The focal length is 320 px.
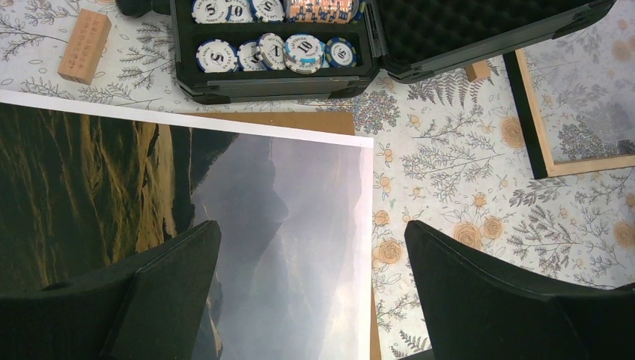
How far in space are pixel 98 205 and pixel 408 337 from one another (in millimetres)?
350

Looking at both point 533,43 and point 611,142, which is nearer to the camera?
point 533,43

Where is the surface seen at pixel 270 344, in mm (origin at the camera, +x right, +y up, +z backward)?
(-48, -160, -320)

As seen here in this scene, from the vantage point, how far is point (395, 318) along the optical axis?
0.36 metres

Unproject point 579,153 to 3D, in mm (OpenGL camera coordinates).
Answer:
(379, 44, -464)

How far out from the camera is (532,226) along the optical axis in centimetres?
42.1

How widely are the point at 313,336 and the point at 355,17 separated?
0.34 metres

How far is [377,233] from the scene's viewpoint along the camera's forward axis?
37.1cm

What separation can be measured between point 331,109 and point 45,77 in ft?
0.98

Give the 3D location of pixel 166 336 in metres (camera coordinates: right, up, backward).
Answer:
(-0.045, -0.045, -0.095)

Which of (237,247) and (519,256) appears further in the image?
(519,256)

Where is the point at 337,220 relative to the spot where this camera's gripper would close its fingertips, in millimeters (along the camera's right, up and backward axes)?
(23, -22, -209)

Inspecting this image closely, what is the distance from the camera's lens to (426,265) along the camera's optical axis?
4.82 inches

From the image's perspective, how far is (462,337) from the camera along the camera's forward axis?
9.3 centimetres

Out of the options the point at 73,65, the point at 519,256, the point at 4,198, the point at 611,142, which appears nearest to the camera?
the point at 4,198

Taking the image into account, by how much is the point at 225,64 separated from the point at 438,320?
304mm

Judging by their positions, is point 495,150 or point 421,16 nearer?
point 421,16

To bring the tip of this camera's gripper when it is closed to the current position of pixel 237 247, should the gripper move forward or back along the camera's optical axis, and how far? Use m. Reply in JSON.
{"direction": "forward", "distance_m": 0.180}

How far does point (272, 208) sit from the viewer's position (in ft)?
1.13

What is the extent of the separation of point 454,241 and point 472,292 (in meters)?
0.03

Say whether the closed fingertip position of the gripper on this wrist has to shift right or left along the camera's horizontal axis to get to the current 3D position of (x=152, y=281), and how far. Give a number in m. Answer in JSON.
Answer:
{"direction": "left", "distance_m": 0.043}

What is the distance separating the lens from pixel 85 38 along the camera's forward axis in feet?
1.06

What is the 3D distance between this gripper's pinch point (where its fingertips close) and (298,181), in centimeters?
20.9

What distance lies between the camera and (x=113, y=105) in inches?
13.00

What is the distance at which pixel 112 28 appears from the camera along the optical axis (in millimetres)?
344

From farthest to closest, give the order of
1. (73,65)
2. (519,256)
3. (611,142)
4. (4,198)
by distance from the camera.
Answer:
(611,142)
(519,256)
(73,65)
(4,198)

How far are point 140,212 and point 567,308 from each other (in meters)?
0.34
